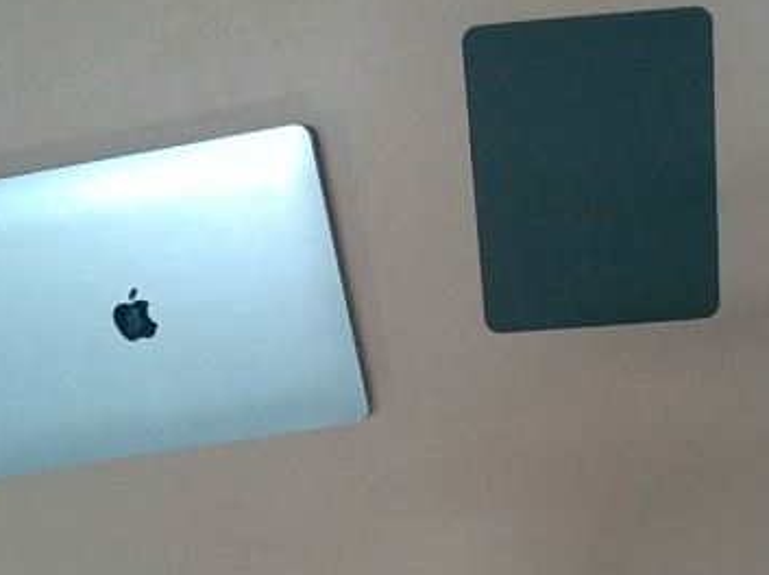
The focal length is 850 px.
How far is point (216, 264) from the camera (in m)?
0.587
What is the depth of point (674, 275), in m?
0.589
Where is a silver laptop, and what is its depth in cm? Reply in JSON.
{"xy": [131, 306], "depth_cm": 59.5}
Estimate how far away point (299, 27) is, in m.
0.559
